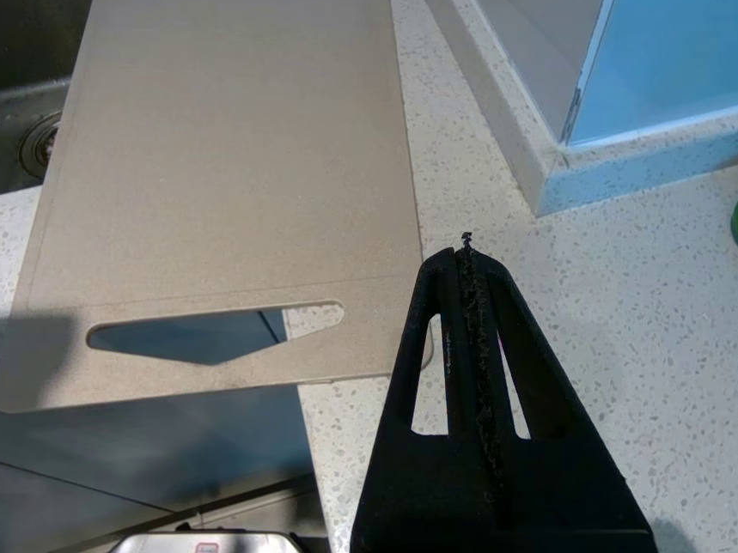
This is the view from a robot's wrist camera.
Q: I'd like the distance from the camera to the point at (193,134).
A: 0.406m
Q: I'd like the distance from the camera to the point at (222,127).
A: 0.407m
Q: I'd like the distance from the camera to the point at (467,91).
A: 0.403m
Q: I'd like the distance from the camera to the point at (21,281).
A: 0.361m
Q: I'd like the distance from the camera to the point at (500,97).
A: 0.347m
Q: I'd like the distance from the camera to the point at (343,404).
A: 0.305m
